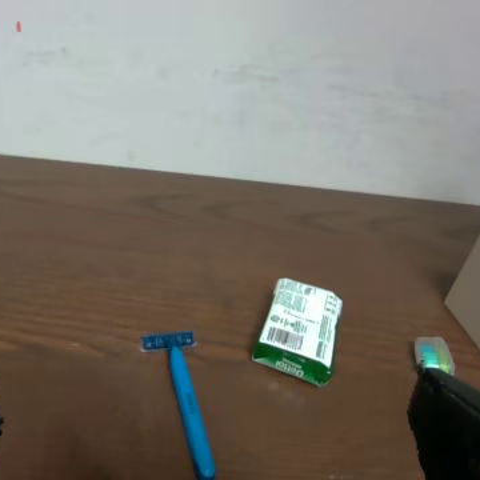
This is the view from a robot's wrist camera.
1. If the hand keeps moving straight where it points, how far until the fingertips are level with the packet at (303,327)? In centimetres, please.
~19.6 centimetres
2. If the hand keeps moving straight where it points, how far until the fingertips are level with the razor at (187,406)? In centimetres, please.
~12.9 centimetres
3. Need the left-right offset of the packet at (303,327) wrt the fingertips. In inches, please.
3.2 inches right
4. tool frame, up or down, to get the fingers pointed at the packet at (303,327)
down
